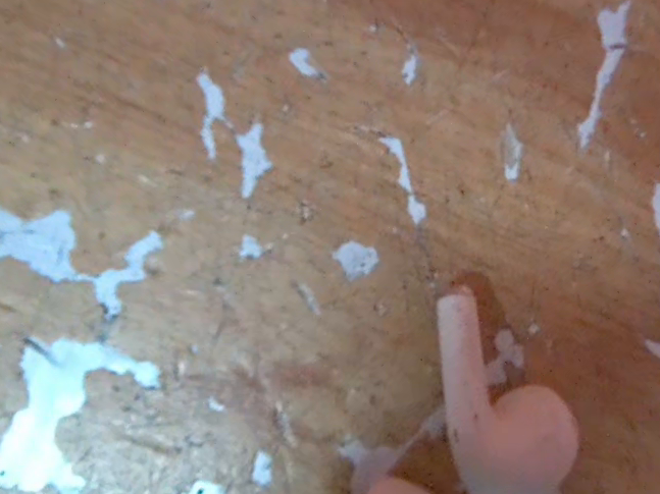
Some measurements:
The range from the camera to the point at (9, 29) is 115 millimetres.
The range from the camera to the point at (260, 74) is 111 millimetres.
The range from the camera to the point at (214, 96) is 112 millimetres.
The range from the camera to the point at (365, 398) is 113 millimetres.
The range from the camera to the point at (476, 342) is 103 millimetres.
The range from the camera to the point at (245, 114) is 112 millimetres.
